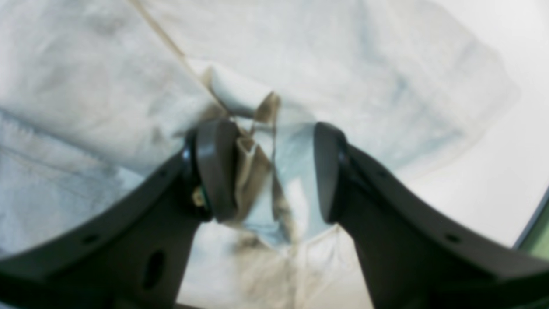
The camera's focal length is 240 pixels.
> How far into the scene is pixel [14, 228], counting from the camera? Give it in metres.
0.115 metres
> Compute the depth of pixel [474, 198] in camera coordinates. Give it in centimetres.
14.8 centimetres
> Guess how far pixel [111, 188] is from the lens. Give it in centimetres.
11.9 centimetres
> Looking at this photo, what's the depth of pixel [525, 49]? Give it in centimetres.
12.0 centimetres
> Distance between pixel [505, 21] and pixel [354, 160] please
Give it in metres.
0.110 metres
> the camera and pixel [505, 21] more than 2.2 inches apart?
Yes
